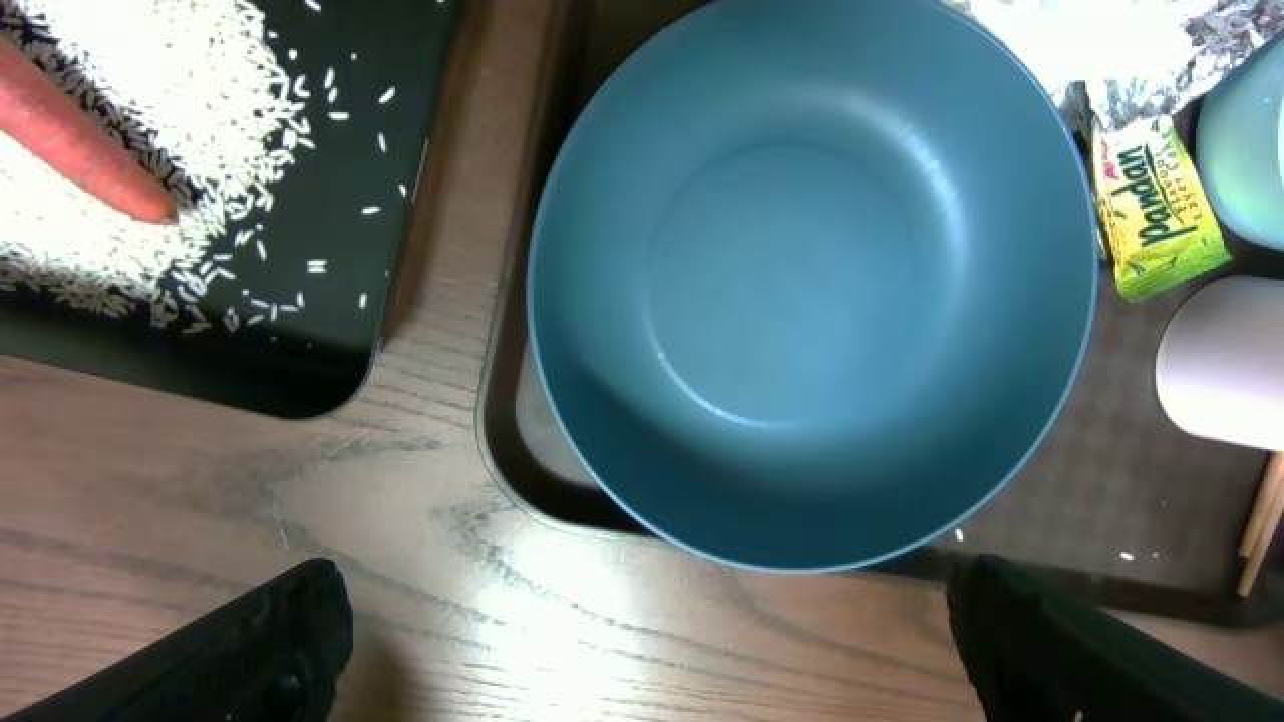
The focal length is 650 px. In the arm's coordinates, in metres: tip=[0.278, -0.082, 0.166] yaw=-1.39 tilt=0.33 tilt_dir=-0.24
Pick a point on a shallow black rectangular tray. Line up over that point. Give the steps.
Shallow black rectangular tray: at (1134, 490)
Going straight down, the gripper lands at: (588, 394)
Error right in the image ≈ 0.258 m
Error up in the image ≈ -0.056 m
Image right, in the arm's axes = (cos(yaw), sin(yaw)) = (cos(-1.39), sin(-1.39)) = (0.180, -0.984)
Image up, in the arm's axes = (-sin(yaw), cos(yaw)) = (0.984, 0.180)
Move = error right × image right + error up × image up = 0.258 × (0.180, -0.984) + (-0.056) × (0.984, 0.180) = (-0.009, -0.264) m
Target = tip + move = (0.278, -0.082) + (-0.009, -0.264) = (0.269, -0.346) m
Length of the move = √((-0.009)² + (-0.264)²) = 0.264 m
Lined up already (within 0.02 m)? 0.264 ≥ 0.02, so no
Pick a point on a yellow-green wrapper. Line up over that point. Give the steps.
Yellow-green wrapper: at (1160, 229)
Going straight down, the gripper lands at: (588, 394)
Error right in the image ≈ 0.234 m
Error up in the image ≈ 0.064 m
Image right, in the arm's axes = (cos(yaw), sin(yaw)) = (cos(-1.39), sin(-1.39)) = (0.180, -0.984)
Image up, in the arm's axes = (-sin(yaw), cos(yaw)) = (0.984, 0.180)
Move = error right × image right + error up × image up = 0.234 × (0.180, -0.984) + 0.064 × (0.984, 0.180) = (0.105, -0.219) m
Target = tip + move = (0.278, -0.082) + (0.105, -0.219) = (0.383, -0.301) m
Length of the move = √(0.105² + (-0.219)²) = 0.243 m
Lined up already (within 0.02 m)? 0.243 ≥ 0.02, so no
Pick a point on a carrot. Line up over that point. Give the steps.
Carrot: at (47, 121)
Going straight down, the gripper lands at: (588, 394)
Error right in the image ≈ -0.175 m
Error up in the image ≈ 0.090 m
Image right, in the arm's axes = (cos(yaw), sin(yaw)) = (cos(-1.39), sin(-1.39)) = (0.180, -0.984)
Image up, in the arm's axes = (-sin(yaw), cos(yaw)) = (0.984, 0.180)
Move = error right × image right + error up × image up = -0.175 × (0.180, -0.984) + 0.090 × (0.984, 0.180) = (0.057, 0.188) m
Target = tip + move = (0.278, -0.082) + (0.057, 0.188) = (0.335, 0.106) m
Length of the move = √(0.057² + 0.188²) = 0.196 m
Lined up already (within 0.02 m)? 0.196 ≥ 0.02, so no
